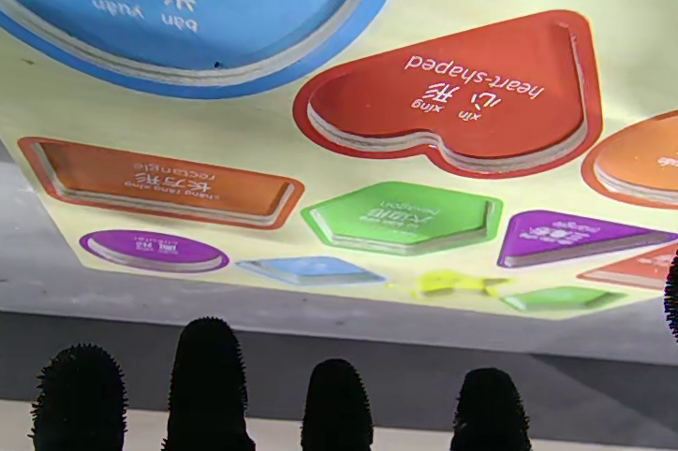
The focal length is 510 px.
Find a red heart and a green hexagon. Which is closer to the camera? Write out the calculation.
Red heart: at (479, 97), depth: about 9.2 cm
Green hexagon: at (404, 219), depth: about 15.2 cm
Compare the depths: 9.2 < 15.2
Answer: red heart
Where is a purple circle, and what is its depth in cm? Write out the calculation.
Pixel: (158, 252)
Edges: (80, 241), (228, 262)
Span in pixels = sqrt((228 - 80)^2 + (262 - 241)^2) = 149 px
True span: about 5.4 cm
Depth = focal length * true span / span in pixels = 510 * 5.4 / 149 = 18.5 cm
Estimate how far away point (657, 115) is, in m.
0.10
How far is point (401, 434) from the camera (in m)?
0.40
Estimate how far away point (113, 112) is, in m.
0.10
